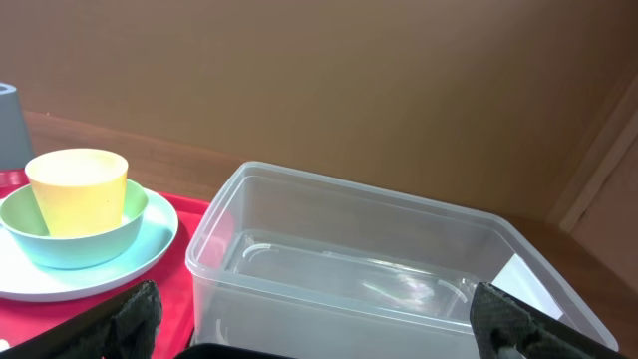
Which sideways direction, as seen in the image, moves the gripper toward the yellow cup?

left

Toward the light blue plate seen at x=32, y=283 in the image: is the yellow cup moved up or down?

down

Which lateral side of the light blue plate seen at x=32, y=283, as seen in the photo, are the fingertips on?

right

